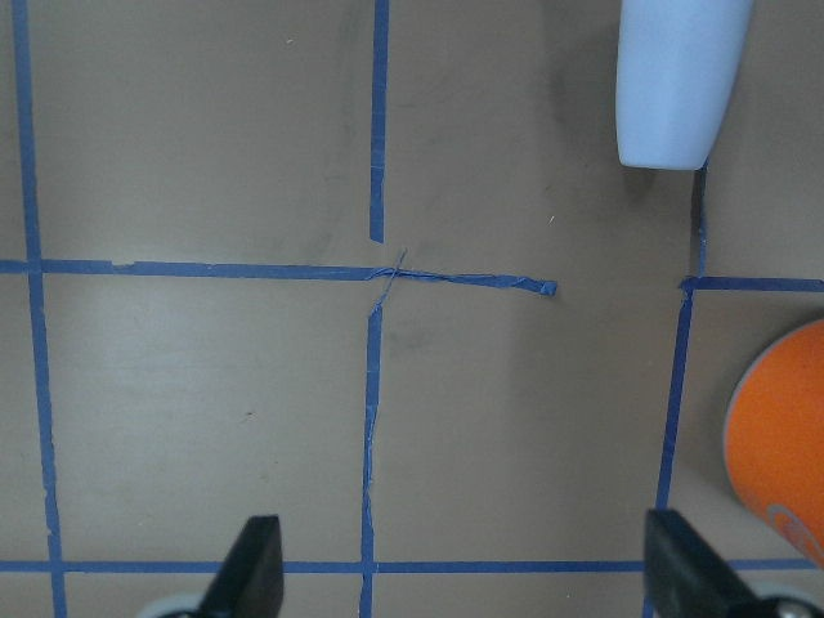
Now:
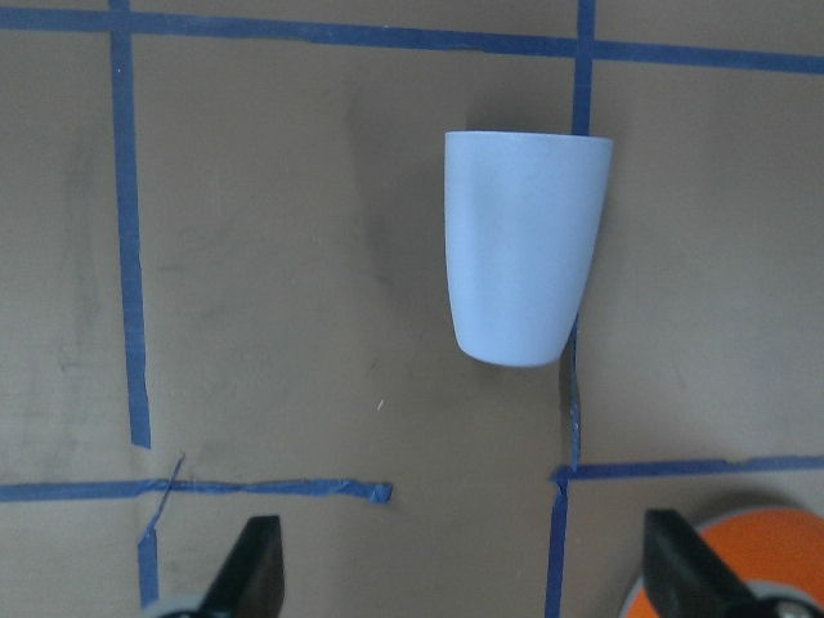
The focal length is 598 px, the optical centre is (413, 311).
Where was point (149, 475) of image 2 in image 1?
[381, 264]
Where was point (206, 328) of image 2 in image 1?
[428, 153]
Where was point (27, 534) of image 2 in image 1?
[292, 304]
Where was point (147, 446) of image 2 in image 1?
[381, 241]
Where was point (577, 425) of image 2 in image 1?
[703, 243]
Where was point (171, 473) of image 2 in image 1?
[397, 263]
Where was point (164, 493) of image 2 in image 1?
[390, 278]
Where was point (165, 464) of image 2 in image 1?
[392, 256]
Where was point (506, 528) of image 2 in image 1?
[642, 325]
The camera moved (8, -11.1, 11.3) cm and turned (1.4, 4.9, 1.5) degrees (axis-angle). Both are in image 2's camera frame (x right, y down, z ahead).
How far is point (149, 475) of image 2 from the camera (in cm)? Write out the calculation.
In image 1: (381, 264)
Lens distortion: small
Corrected for the turn = (381, 264) rotated by (-1.4, -4.9, -1.5) degrees = (328, 280)
Disparity in y = 280 - 475 = -195 px
Pixels from centre = 280 - 311 = -31 px
Depth = (focal length · move down - pixels from centre · move ahead) / disparity = (598 · (-11.1) - (-31) · 11.3) / (-195) = (-6637.8 - (-350.3)) / (-195) = -6287.5 / (-195) = 32.2 cm
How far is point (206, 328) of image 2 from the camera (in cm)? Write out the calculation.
In image 1: (428, 153)
Lens distortion: small
Corrected for the turn = (428, 153) rotated by (-1.4, -4.9, -1.5) degrees = (373, 169)
Disparity in x = 373 - 206 = 167 px
Pixels from centre = 373 - 413 = -40 px
Depth = (focal length · move right - pixels from centre · move ahead) / disparity = (598 · 8 - (-40) · 11.3) / 167 = (4784 - (-452)) / 167 = 5236 / 167 = 31.4 cm
